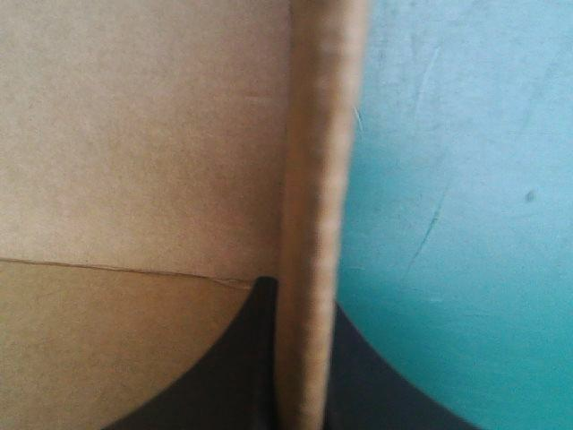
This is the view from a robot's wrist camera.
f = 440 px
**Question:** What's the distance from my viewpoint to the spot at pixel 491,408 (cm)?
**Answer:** It's roughly 19.8 cm from the lens.

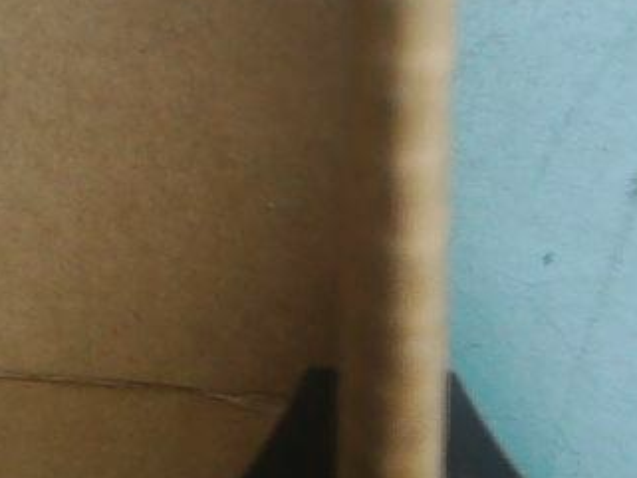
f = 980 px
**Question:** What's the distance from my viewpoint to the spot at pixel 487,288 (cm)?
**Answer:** It's roughly 31.9 cm from the lens.

